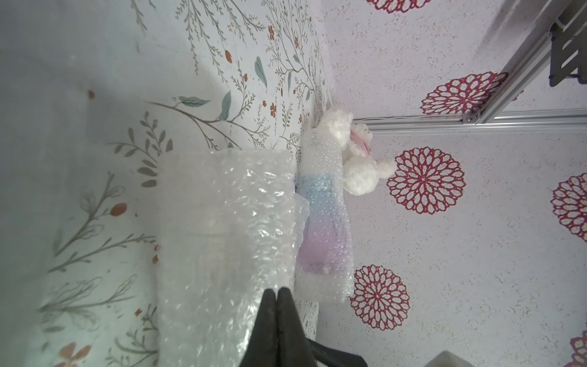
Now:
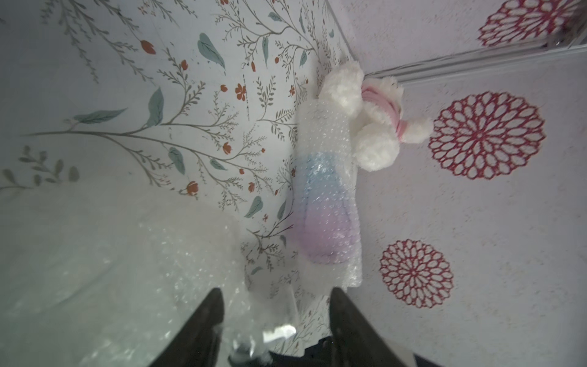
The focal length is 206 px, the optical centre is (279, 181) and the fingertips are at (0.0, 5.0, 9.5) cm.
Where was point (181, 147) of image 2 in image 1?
[235, 144]
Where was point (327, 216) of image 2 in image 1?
[329, 228]
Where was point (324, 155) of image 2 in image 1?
[326, 175]
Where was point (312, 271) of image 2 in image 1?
[314, 279]
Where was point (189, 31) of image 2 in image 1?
[251, 53]
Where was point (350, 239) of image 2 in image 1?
[347, 250]
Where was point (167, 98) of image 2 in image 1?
[233, 100]
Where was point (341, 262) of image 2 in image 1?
[342, 270]
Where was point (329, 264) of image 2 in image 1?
[331, 272]
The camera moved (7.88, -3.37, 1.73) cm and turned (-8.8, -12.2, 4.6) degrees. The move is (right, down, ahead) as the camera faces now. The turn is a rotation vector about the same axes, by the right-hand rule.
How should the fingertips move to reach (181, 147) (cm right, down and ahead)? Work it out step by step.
Same point in image 1: (235, 144)
Lens distortion: small
Without the rotation = (235, 144) rotated by (8.8, 12.2, -4.6) degrees = (275, 113)
Parallax in x = 275 - 181 = 94 px
Pixels from centre = 275 - 279 = -4 px
Depth = (focal length * move right - pixels from centre * move ahead) / parallax = (206 * 7.88 - (-4) * 1.73) / 94 = (1623.28 - (-6.92)) / 94 = 1630.2 / 94 = 17.3 cm
Right of the camera ~ -8.2 cm
Down from the camera ~ -2.7 cm
From the fingertips = (right, down, depth) - fingertips = (-8.2, -2.7, 17.3) - (0.0, 5.0, 9.5) = (-8.2, -7.7, 7.8) cm
Between the fingers? no
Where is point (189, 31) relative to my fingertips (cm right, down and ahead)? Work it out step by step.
Same point in image 1: (251, 53)
Lens distortion: small
Without the rotation = (251, 53) rotated by (8.8, 12.2, -4.6) degrees = (282, 7)
Parallax in x = 282 - 189 = 93 px
Pixels from centre = 282 - 279 = 3 px
Depth = (focal length * move right - pixels from centre * move ahead) / parallax = (206 * 7.88 - 3 * 1.73) / 93 = (1623.28 - 5.19) / 93 = 1618.09 / 93 = 17.4 cm
Right of the camera ~ -7.6 cm
Down from the camera ~ -12.0 cm
From the fingertips = (right, down, depth) - fingertips = (-7.6, -12.0, 17.4) - (0.0, 5.0, 9.5) = (-7.6, -17.0, 7.9) cm
Between the fingers? no
